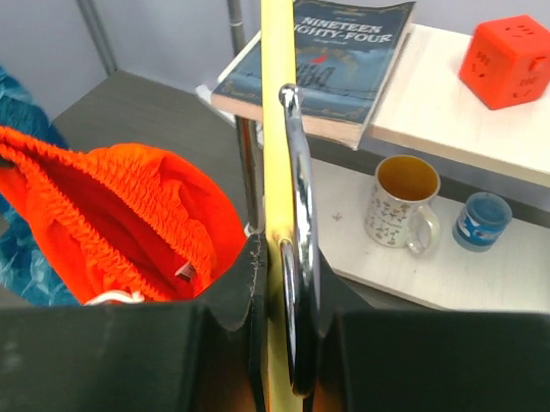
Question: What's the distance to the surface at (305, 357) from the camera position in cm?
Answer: 9.1 centimeters

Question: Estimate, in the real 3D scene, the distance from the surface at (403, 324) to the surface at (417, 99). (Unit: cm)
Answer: 39.0 centimeters

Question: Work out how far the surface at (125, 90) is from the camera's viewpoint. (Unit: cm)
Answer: 98.7 centimeters

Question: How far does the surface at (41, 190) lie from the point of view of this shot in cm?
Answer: 23.9 centimeters

